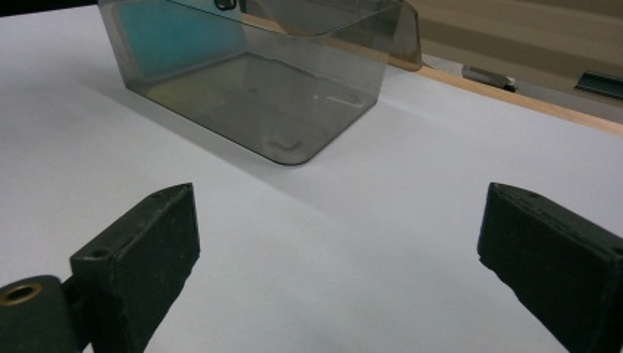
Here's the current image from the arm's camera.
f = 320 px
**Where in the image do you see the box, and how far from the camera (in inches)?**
(250,81), 8.6 inches

